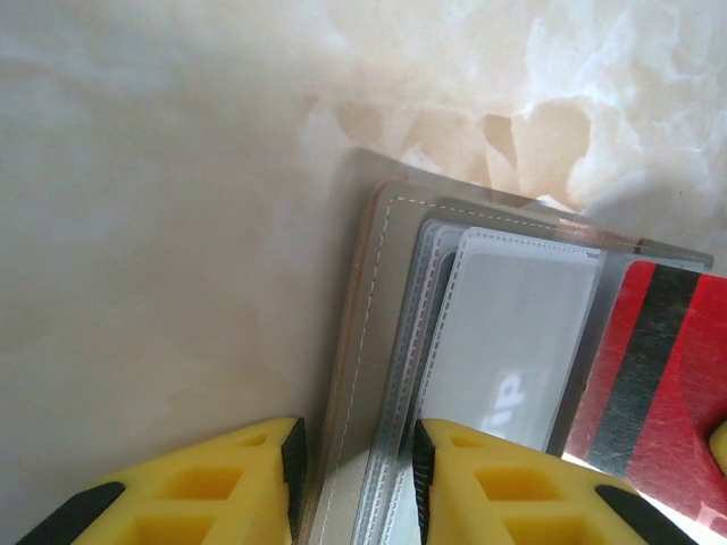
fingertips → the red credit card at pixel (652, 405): 8.2 cm
